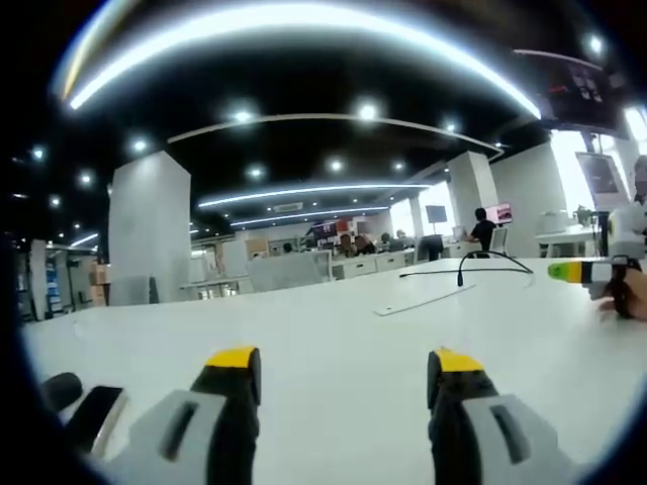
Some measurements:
* **the spot at <205, 213> depth estimate:** 5.1 meters.
* **the spot at <164, 214> distance to camera:** 2.0 meters.
* **distance camera to the spot at <192, 310>:** 0.7 meters.
* **3D dist the spot at <201, 123> to the spot at <283, 219>:** 3.6 meters.
* **depth margin the spot at <201, 123> over the spot at <288, 274>:** 1.0 meters.
* **front-most of the spot at <408, 301>, the spot at <283, 219>:** The spot at <408, 301>.
* **range the spot at <205, 213> to the spot at <288, 274>:** 5.4 meters.
* **the spot at <192, 310> → the spot at <408, 301> length:** 0.8 meters.
